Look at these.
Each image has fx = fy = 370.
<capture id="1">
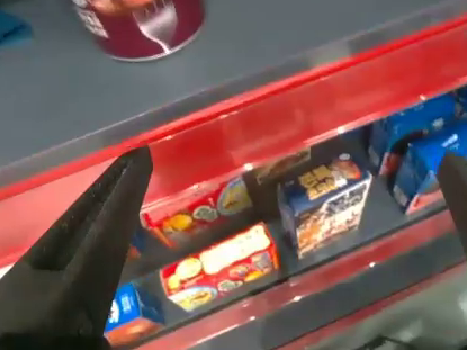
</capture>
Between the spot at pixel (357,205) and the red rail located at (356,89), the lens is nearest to the red rail located at (356,89).
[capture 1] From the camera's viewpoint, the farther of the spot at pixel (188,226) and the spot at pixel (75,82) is the spot at pixel (188,226).
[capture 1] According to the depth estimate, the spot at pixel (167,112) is 0.179 m from the camera.
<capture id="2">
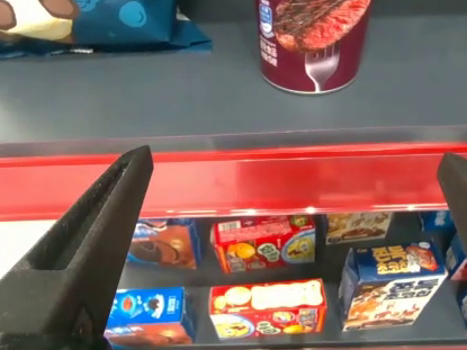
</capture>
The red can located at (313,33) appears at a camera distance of 0.194 m.
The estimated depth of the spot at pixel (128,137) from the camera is 0.209 m.
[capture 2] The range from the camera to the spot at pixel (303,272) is 0.539 m.
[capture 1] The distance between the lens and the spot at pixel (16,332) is 0.067 m.
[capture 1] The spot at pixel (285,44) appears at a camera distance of 0.187 m.
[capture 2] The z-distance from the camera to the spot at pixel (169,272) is 0.565 m.
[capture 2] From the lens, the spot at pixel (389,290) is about 0.397 m away.
